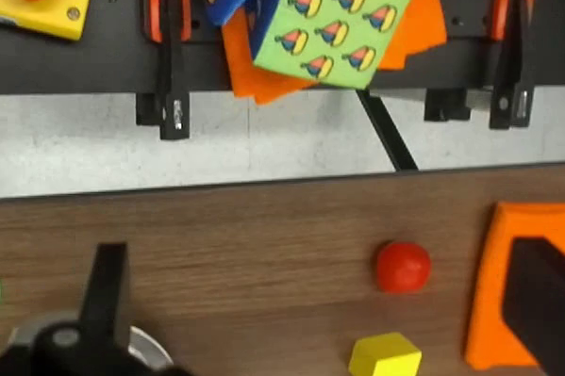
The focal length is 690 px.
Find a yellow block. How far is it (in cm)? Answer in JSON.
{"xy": [387, 359], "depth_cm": 56.9}
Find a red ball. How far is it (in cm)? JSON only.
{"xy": [404, 260], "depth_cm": 56.6}
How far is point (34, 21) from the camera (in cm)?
40.4
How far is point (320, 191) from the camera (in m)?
0.567
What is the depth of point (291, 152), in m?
1.314
